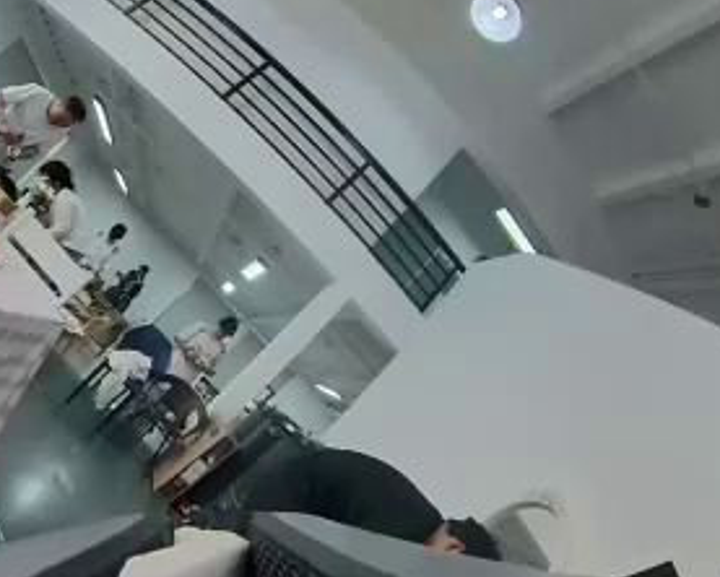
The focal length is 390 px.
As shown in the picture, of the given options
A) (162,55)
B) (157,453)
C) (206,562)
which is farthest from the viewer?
(162,55)

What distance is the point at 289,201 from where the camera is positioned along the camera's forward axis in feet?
12.07

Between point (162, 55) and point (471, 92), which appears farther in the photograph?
point (471, 92)

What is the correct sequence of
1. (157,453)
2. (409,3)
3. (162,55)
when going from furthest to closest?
(409,3), (162,55), (157,453)

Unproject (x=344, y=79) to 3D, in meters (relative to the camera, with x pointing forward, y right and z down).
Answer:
(4.148, -0.061, -2.255)

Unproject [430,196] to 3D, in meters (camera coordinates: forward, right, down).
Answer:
(4.732, 0.825, -1.054)

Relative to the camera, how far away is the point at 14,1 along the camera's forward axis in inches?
115.07

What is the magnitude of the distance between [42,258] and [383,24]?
4754 mm

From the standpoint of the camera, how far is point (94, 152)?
190.38 inches

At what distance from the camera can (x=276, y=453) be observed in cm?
253.6

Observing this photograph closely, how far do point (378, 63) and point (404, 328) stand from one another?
9.608 ft

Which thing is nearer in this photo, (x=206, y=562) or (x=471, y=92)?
(x=206, y=562)

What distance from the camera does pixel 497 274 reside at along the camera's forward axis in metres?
4.04

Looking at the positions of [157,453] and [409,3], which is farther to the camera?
[409,3]

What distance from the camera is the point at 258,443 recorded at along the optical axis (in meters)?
2.58

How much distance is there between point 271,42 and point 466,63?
2.18 m

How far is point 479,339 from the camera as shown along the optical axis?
343.3 cm

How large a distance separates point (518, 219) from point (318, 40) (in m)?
3.03

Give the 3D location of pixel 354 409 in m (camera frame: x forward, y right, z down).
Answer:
(3.688, -0.014, 1.132)

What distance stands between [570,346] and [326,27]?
391.8 centimetres

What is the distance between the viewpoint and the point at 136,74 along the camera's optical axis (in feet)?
10.44

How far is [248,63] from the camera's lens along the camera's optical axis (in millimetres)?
3718

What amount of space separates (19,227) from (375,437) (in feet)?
9.62
